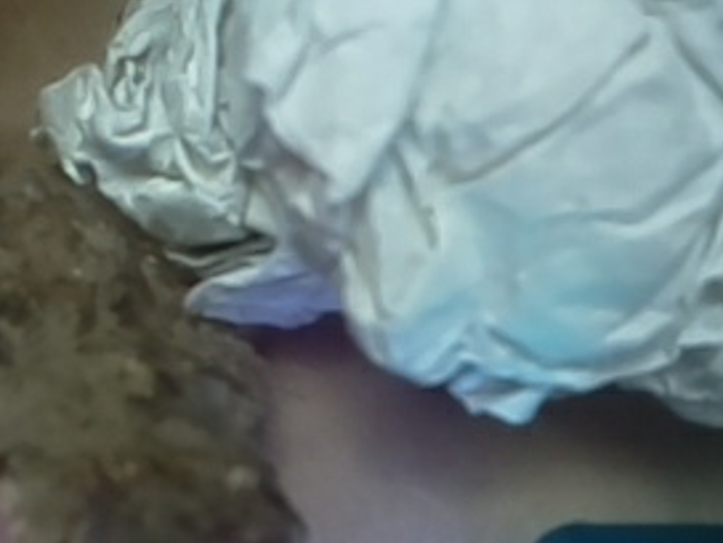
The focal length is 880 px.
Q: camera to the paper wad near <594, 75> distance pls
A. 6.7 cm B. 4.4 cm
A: B
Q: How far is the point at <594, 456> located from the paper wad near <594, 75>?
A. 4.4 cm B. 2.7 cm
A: A
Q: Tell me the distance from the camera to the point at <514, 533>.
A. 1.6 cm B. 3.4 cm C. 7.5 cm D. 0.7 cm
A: C
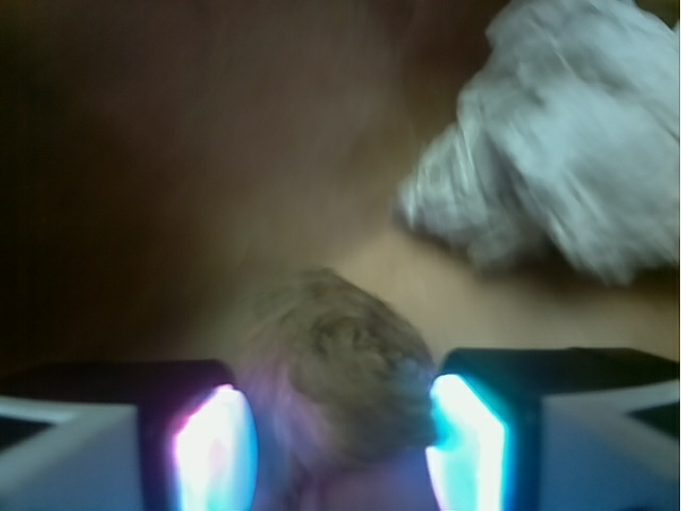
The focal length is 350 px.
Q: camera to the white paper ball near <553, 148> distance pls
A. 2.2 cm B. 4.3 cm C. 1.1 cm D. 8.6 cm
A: B
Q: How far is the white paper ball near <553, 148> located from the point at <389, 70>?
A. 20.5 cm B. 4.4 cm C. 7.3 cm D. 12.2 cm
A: B
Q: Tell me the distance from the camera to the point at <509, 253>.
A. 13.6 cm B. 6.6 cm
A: B
